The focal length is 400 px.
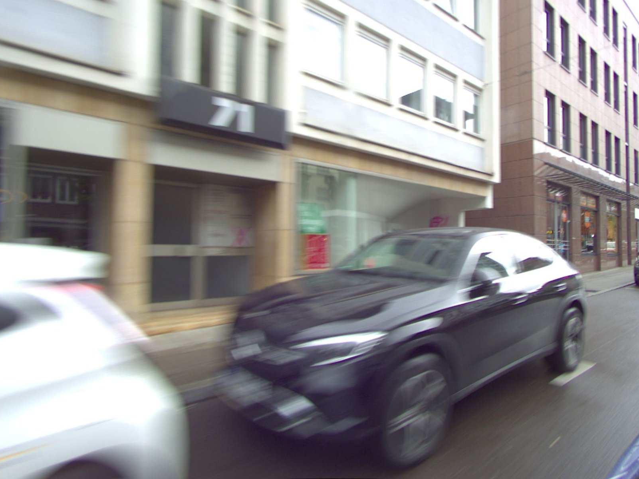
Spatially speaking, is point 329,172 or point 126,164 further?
point 329,172

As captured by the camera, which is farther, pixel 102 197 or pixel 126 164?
pixel 102 197

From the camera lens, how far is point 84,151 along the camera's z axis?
5.11 m

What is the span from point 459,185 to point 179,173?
7113mm

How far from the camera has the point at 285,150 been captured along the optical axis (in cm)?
702

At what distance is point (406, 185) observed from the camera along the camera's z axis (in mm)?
9866

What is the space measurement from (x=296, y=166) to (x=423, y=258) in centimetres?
320

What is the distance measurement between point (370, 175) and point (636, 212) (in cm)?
2106

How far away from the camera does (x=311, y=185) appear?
8252 millimetres

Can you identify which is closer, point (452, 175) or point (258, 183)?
point (258, 183)

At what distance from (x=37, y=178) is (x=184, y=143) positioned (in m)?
3.72

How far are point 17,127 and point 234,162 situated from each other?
8.85 feet

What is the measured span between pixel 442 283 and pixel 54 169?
5665mm

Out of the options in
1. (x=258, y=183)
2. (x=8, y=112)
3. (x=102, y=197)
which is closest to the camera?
(x=8, y=112)

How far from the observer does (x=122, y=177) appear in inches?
213

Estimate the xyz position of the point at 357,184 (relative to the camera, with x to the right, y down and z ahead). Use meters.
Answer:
(0.79, -1.10, 8.21)

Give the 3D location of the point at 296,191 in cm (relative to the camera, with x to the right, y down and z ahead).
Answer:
(-46, -94, 803)

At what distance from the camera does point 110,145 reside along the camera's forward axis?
5302 mm

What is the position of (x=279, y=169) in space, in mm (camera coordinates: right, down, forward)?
(-695, -1177, 6891)

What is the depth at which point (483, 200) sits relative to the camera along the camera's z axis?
38.0ft

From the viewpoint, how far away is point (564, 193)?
15927mm

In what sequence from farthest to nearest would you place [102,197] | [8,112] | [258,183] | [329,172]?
1. [329,172]
2. [258,183]
3. [102,197]
4. [8,112]

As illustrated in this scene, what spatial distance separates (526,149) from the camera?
45.2 feet
